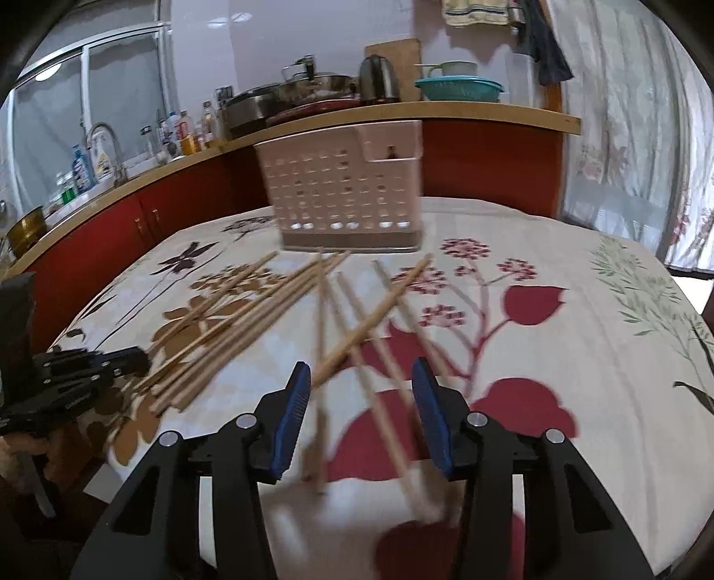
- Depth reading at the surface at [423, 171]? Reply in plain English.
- I'd say 56.8 cm.
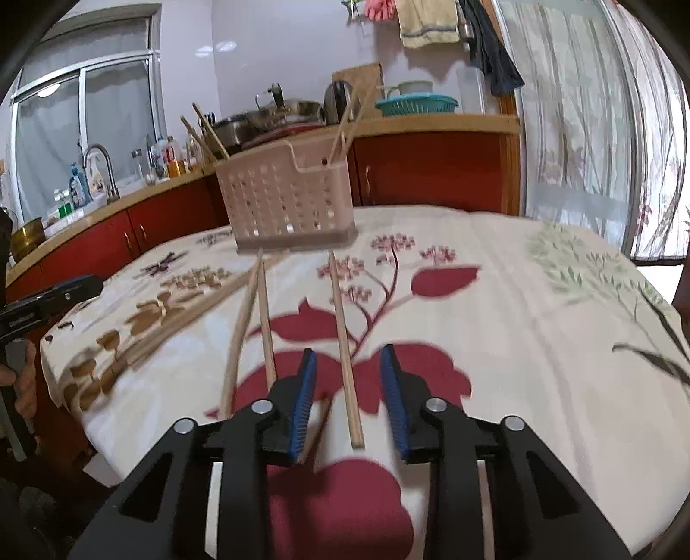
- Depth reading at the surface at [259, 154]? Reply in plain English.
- I'd say 27.9 cm.
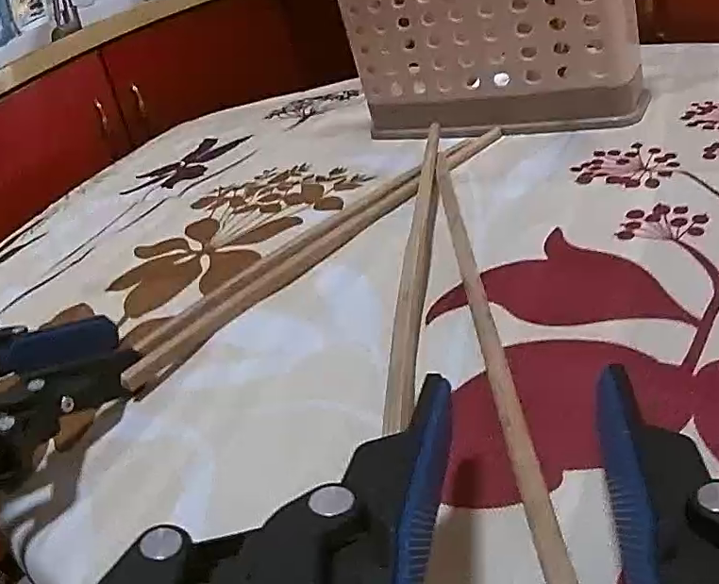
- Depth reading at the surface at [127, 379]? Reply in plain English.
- I'd say 20.9 cm.
